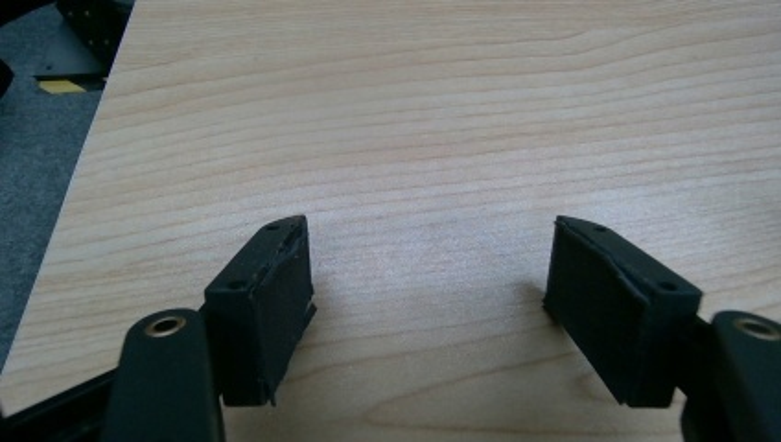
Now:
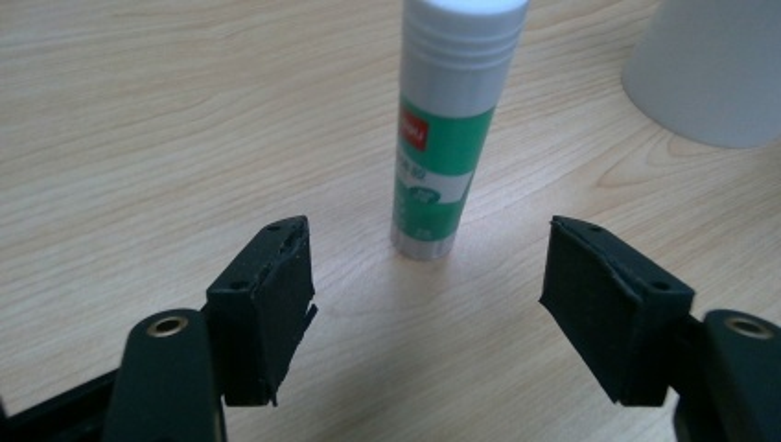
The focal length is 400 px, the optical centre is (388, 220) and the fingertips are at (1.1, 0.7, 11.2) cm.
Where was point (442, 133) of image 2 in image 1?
out of view
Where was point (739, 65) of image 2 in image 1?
out of view
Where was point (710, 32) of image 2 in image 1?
out of view
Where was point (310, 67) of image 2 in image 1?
[704, 18]
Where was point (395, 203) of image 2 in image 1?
out of view
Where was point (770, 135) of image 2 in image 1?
out of view
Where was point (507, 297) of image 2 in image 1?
out of view
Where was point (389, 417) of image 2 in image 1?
out of view
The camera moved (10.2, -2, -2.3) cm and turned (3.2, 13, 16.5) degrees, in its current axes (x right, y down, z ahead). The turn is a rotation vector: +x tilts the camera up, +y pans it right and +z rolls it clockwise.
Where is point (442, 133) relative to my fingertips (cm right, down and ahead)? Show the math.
Same point in image 1: out of view, so can't triangulate
Estimated depth: about 10.1 cm
Right of the camera = (x - centre x) * depth / focal length = (442 - 388) * 10.1 / 400 = 1.4 cm
Down from the camera = (y - centre y) * depth / focal length = (133 - 220) * 10.1 / 400 = -2.2 cm
Offset = (right, down, depth) - fingertips = (1.4, -2.2, 10.1) - (1.1, 0.7, 11.2) = (0.3, -2.9, -1.1) cm
Between the fingers? no
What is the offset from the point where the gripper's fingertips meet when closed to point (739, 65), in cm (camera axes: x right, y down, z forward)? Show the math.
Same point in image 1: out of view, so can't triangulate
Estimated depth: about 16.4 cm
Right of the camera = (x - centre x) * depth / focal length = (739 - 388) * 16.4 / 400 = 14.4 cm
Down from the camera = (y - centre y) * depth / focal length = (65 - 220) * 16.4 / 400 = -6.4 cm
Offset = (right, down, depth) - fingertips = (14.4, -6.4, 16.4) - (1.1, 0.7, 11.2) = (13.3, -7.1, 5.2) cm
Between the fingers? no
